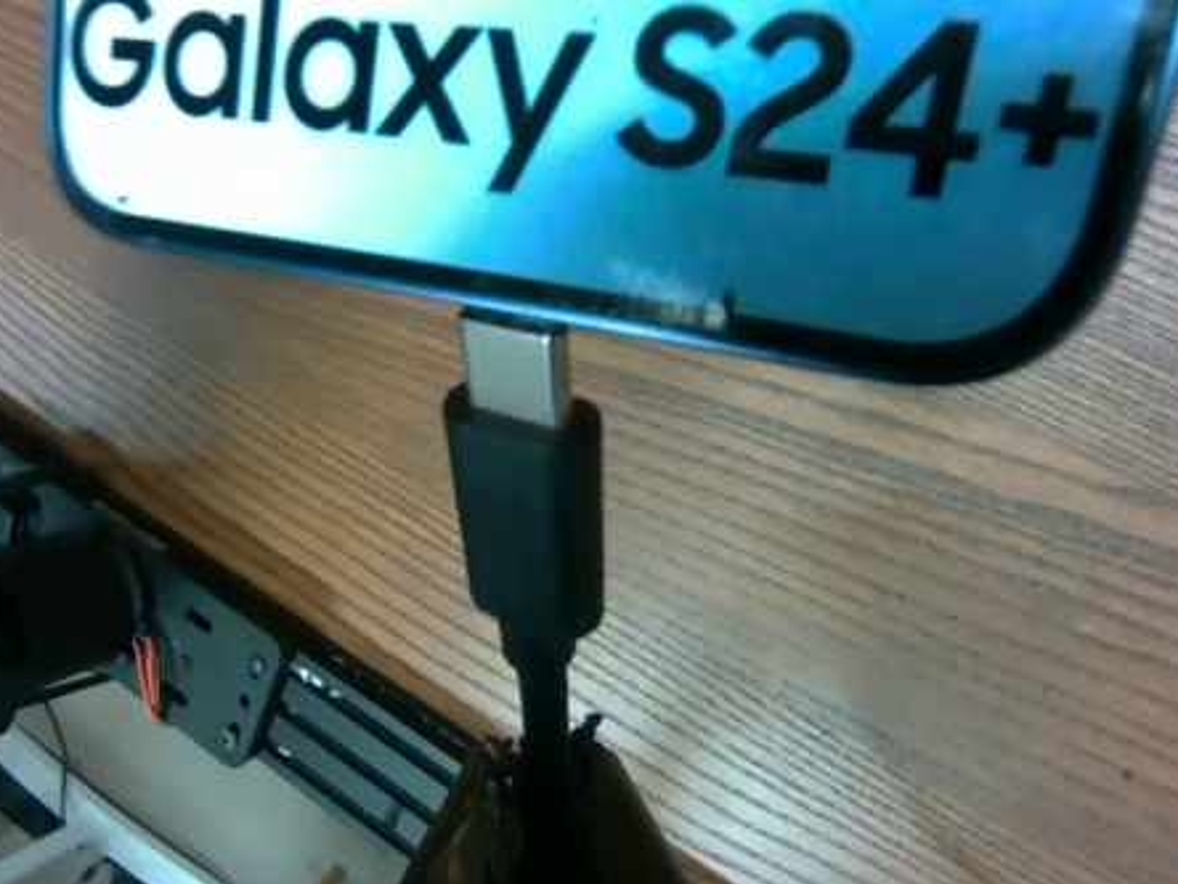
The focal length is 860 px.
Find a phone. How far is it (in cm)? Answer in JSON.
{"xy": [802, 181], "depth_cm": 5.0}
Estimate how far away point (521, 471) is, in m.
0.076
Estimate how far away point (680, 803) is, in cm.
32.7
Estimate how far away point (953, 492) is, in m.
0.277
